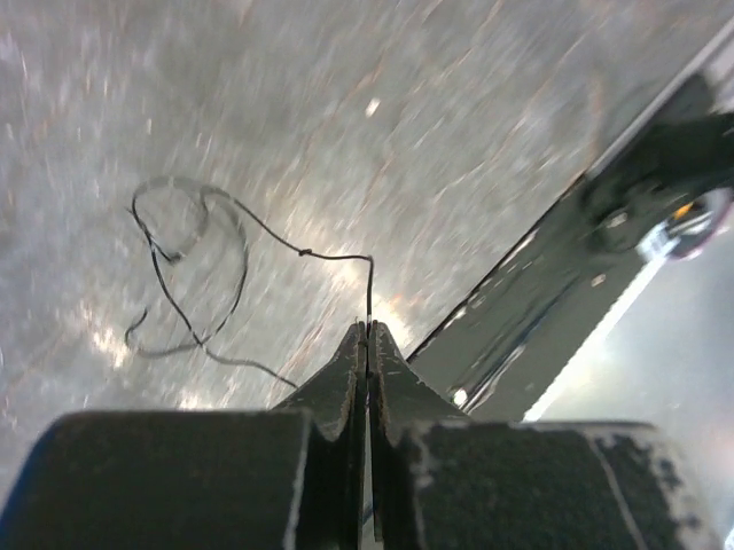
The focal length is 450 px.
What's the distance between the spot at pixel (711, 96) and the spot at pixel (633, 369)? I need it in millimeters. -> 275 mm
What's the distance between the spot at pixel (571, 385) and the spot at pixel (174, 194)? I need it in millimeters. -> 347 mm
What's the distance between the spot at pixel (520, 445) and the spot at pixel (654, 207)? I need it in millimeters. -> 443 mm
